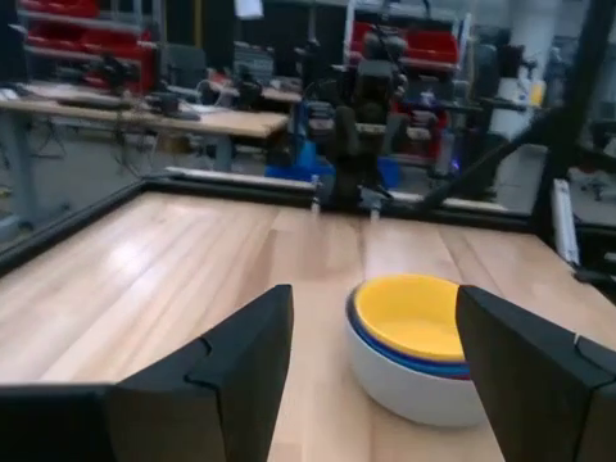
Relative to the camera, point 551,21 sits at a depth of 372.7 centimetres.
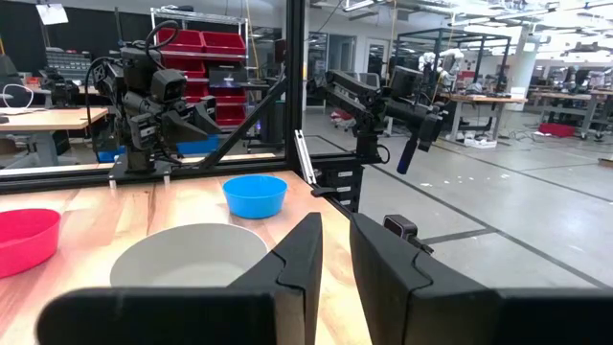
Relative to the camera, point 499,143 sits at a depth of 540.4 centimetres.
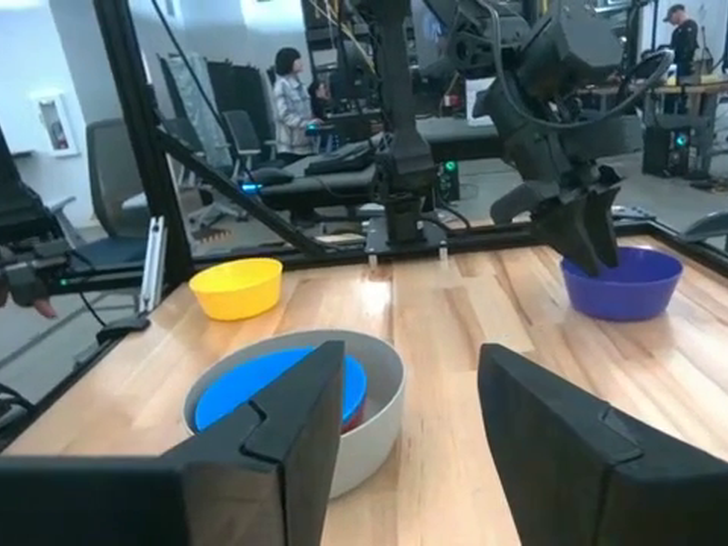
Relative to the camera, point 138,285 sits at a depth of 80.3 centimetres.
